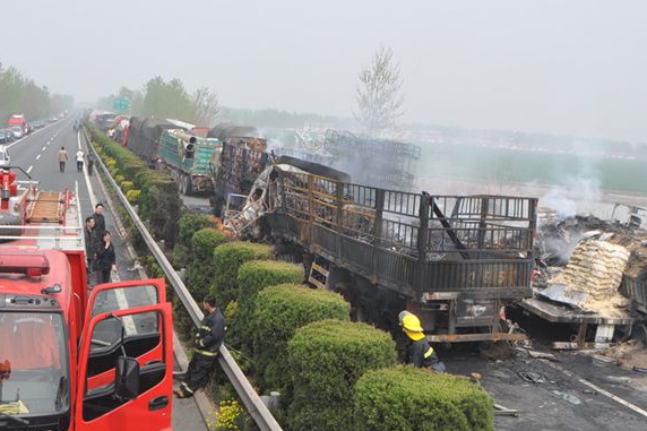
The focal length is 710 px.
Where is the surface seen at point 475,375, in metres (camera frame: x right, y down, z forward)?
(2.34, 2.46, 11.29)

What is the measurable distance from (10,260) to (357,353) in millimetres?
3103

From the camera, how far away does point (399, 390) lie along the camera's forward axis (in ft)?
17.6

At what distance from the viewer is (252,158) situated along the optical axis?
22880 mm

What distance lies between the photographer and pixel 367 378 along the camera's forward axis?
5.76m

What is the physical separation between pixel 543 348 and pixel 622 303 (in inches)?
82.8

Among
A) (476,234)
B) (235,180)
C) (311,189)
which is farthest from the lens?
(235,180)

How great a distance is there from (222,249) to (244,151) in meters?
12.3

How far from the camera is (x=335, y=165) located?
108 ft

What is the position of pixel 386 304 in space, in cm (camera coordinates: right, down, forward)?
(111, 159, 1290)

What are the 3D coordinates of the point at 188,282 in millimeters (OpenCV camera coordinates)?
(-2587, 1274, 13481)

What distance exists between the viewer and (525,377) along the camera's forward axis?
38.0 feet

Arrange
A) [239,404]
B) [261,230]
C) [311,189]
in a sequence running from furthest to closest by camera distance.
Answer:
1. [261,230]
2. [311,189]
3. [239,404]

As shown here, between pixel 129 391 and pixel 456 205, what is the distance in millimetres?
8229

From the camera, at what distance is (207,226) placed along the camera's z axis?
46.9ft

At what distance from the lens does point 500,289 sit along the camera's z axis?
12021mm

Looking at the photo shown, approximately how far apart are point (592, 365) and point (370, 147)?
23.5 m

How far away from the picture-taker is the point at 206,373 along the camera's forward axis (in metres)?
9.07

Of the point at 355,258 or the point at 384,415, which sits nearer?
the point at 384,415

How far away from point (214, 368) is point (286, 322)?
1.90m

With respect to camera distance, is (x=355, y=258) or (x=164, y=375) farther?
(x=355, y=258)

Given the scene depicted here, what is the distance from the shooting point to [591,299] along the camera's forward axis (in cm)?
1447

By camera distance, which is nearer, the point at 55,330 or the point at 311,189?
the point at 55,330
